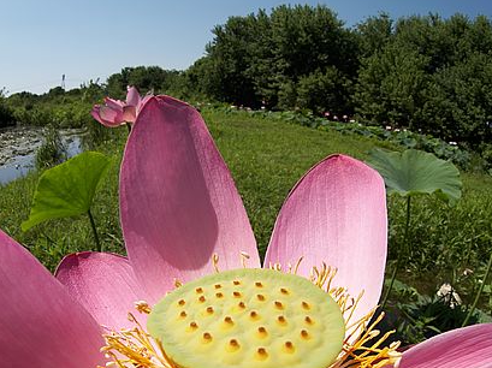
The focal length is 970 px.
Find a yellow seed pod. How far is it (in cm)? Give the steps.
Location: (249, 333)
Edges: (148, 328), (343, 338)
Size in the image = sqrt((343 - 148)^2 + (338 - 328)^2) = 195 px
True size: about 4.4 cm
Distance = focal length * true size / size in the image = 970 * 4.4 / 195 = 21.9 cm
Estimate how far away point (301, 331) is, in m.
0.218
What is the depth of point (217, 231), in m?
0.245
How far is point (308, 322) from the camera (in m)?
0.219
